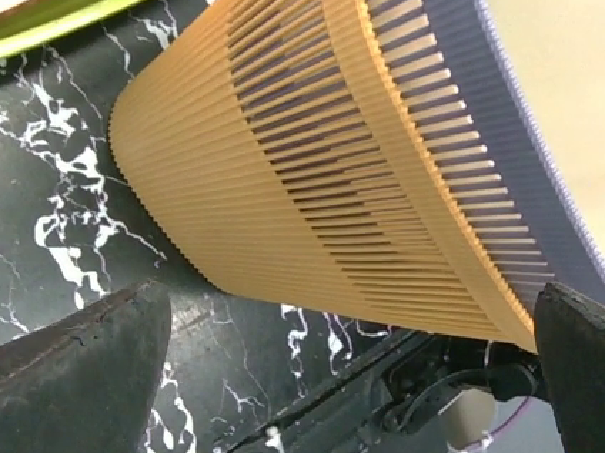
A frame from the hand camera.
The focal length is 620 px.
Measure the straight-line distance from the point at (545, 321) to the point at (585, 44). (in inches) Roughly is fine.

10 inches

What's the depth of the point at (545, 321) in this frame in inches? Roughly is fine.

5 inches

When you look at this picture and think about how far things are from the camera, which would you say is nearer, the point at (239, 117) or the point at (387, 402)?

The point at (239, 117)

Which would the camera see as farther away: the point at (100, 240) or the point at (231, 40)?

The point at (100, 240)

